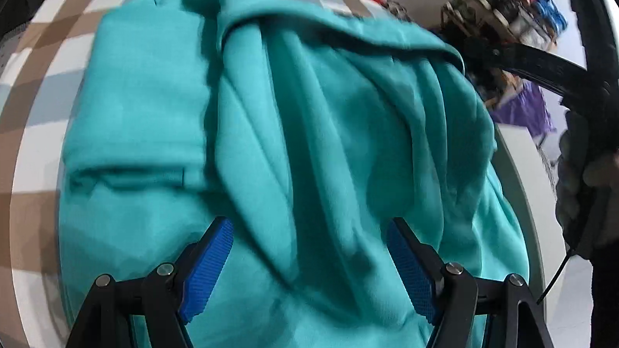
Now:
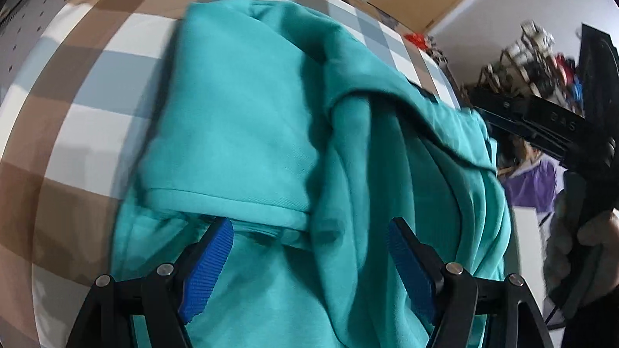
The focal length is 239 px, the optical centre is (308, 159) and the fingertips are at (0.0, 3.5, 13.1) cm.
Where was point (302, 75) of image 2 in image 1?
[199, 35]
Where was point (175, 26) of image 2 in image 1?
[95, 35]
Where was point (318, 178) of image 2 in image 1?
[213, 113]
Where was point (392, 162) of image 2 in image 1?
[295, 76]
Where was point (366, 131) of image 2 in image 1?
[258, 54]
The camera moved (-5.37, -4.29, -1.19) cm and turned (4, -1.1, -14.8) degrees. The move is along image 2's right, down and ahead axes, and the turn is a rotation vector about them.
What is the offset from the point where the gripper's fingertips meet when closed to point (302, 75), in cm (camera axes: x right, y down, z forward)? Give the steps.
Same point in image 1: (199, 35)
Lens distortion: too large to triangulate
Depth ≈ 18.7 cm
Right of the camera ≈ -0.4 cm
Down from the camera ≈ -6.9 cm
From the fingertips = (right, down, depth) - fingertips = (-0.4, -6.9, 18.7) - (0.0, 3.5, 13.1) = (-0.4, -10.4, 5.6) cm
Between the fingers? no
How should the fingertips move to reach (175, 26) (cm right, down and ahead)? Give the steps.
Same point in image 1: (95, 35)
Lens distortion: too large to triangulate
Depth ≈ 18.4 cm
Right of the camera ≈ -13.2 cm
Down from the camera ≈ -13.3 cm
From the fingertips = (right, down, depth) - fingertips = (-13.2, -13.3, 18.4) - (0.0, 3.5, 13.1) = (-13.2, -16.8, 5.3) cm
Between the fingers? no
